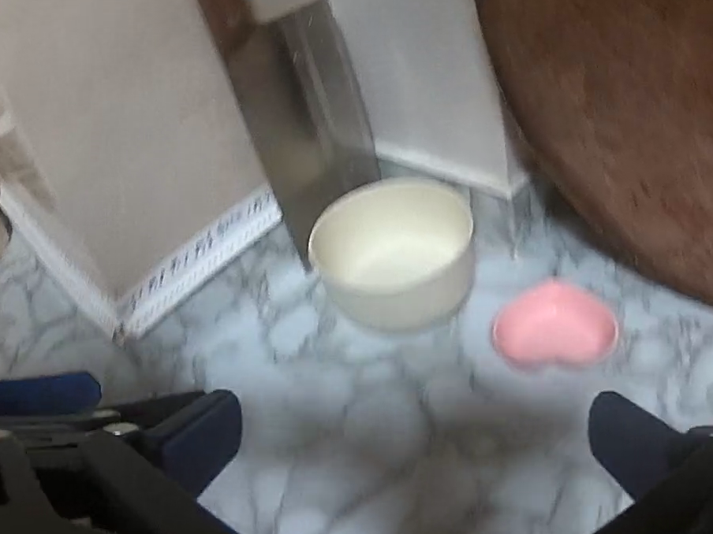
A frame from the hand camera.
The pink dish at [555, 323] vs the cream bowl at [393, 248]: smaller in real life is the pink dish.
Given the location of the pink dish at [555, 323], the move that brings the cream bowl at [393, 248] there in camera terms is 10.6 cm to the right, 4.9 cm down and 8.6 cm back.
